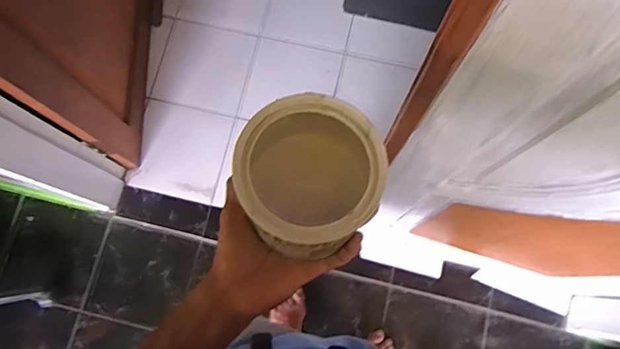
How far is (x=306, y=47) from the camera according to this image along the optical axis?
1.639 meters

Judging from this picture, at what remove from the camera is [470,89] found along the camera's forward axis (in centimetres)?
44.2

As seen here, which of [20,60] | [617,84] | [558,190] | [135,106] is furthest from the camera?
[135,106]

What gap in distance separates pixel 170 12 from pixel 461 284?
138.0 cm

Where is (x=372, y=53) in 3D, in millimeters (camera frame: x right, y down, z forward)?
(208, -404, 1610)

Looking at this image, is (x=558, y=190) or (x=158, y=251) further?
(x=158, y=251)

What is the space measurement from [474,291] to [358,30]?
914 mm

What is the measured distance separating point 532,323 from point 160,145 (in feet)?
4.253

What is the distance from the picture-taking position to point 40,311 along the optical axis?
4.982 feet

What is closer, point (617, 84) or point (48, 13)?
point (617, 84)

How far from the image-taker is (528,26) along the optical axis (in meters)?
0.332

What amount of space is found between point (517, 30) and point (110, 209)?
4.785 ft

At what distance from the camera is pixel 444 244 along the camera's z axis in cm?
147.2

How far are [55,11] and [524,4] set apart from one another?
111.4 cm

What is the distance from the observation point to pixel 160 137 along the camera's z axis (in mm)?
1615

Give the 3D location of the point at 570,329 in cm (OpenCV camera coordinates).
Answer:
(75.8, 45.1, 140.7)

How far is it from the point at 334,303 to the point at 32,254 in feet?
3.417

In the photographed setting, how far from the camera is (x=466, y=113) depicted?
0.497 metres

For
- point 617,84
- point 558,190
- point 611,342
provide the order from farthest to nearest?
1. point 611,342
2. point 558,190
3. point 617,84

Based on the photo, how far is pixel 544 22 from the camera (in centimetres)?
32.2

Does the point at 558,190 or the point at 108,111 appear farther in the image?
the point at 108,111

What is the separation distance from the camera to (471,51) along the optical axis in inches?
15.14

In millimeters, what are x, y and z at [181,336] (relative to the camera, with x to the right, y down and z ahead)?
(-111, 140, 419)
